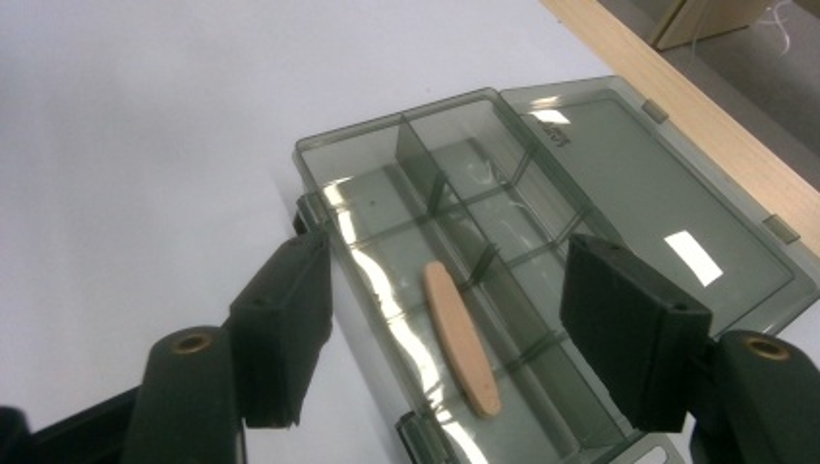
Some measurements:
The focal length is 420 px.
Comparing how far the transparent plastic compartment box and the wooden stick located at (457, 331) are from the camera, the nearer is the wooden stick.
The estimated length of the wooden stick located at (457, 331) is eight centimetres.
